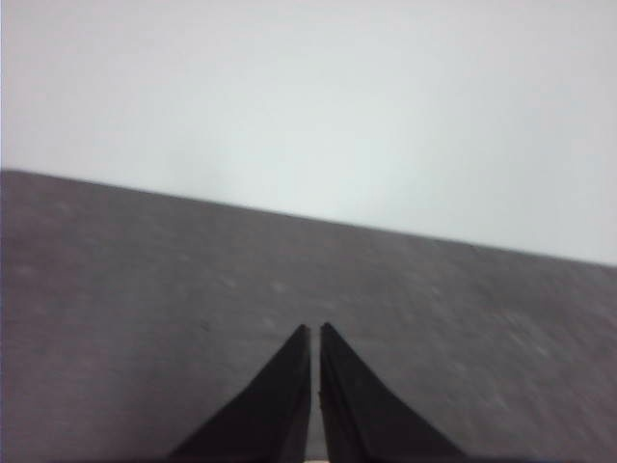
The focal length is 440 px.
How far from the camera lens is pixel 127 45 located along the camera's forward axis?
0.60 metres

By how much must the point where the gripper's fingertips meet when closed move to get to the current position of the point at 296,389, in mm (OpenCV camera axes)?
(-5, 2, -34)

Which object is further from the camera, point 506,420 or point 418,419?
point 506,420

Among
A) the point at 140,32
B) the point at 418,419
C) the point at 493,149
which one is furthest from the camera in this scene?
the point at 493,149

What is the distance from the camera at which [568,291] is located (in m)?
0.85

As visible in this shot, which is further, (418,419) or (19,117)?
(19,117)

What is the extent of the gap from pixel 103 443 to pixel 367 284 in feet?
1.37

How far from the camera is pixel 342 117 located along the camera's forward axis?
2.297 ft

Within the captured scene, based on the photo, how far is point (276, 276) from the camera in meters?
0.64

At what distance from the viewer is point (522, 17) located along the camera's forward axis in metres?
0.66

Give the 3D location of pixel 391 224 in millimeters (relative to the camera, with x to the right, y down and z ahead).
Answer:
(145, -15, 833)

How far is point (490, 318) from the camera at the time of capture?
704 millimetres

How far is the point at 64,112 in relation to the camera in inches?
24.70

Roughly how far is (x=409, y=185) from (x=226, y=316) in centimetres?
41.8

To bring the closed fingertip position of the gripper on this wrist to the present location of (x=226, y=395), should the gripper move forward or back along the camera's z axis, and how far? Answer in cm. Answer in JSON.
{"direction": "forward", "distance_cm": 33.2}

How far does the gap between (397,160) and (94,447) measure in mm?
592

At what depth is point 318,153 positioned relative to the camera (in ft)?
2.38

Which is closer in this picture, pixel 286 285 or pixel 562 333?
pixel 286 285

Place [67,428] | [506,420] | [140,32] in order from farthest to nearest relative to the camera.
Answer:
[140,32] > [506,420] > [67,428]

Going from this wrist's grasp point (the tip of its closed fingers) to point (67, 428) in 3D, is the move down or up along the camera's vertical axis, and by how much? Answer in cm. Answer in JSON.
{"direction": "down", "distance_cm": 14.3}

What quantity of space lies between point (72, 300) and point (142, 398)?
155 mm

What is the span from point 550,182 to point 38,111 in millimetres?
873

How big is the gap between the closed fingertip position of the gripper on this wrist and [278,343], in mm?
426

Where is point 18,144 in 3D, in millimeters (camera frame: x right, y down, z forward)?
(-433, -128, 640)

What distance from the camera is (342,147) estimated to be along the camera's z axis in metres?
0.73

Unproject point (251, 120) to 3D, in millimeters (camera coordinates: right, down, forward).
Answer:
(-100, -173, 677)

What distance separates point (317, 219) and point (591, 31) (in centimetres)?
53.3
